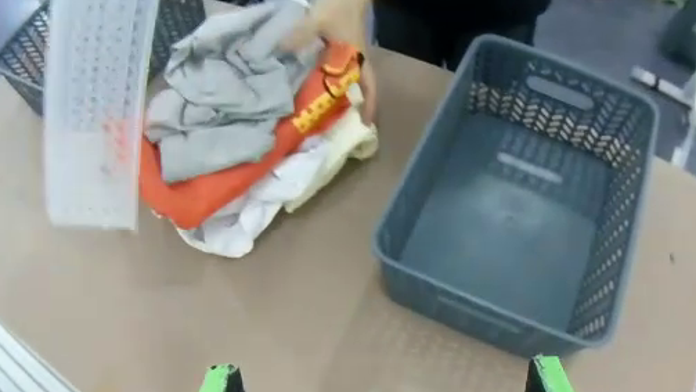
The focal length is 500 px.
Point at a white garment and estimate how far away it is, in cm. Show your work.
Pixel: (227, 236)
Endpoints: (199, 250), (374, 128)
Size in the image = sqrt((374 - 199)^2 + (250 - 128)^2) = 213 px
Real size ≈ 23.9 cm
Depth = focal length * real size / size in the image = 500 * 23.9 / 213 = 56.1 cm
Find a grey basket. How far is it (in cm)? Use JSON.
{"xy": [507, 230], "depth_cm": 56.8}
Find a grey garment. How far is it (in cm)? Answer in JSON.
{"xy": [230, 78], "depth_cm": 48.3}
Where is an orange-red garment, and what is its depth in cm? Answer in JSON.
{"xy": [193, 201], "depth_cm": 47.2}
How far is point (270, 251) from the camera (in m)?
0.553
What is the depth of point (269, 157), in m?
0.489
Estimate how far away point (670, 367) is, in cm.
50.6
